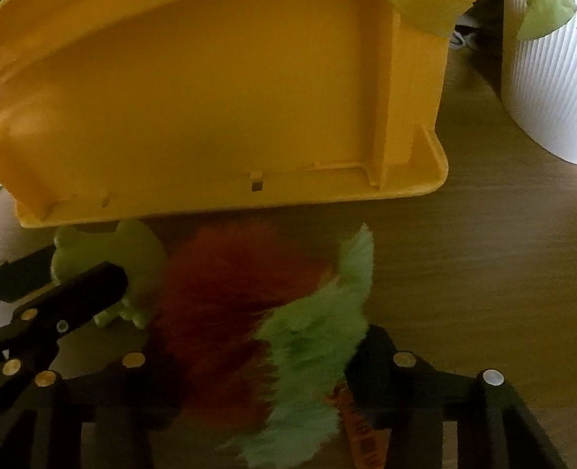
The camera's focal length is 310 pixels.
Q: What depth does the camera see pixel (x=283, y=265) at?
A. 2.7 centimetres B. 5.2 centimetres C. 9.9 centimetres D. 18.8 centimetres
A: C
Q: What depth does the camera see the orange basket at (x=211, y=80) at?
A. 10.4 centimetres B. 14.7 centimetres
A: A
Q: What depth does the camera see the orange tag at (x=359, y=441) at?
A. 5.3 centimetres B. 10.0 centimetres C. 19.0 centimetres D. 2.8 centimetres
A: B
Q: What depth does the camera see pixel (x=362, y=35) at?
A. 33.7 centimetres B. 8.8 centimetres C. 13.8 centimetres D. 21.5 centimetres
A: B
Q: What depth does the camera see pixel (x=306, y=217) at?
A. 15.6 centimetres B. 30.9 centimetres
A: A
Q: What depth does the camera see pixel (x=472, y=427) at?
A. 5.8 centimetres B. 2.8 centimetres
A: A
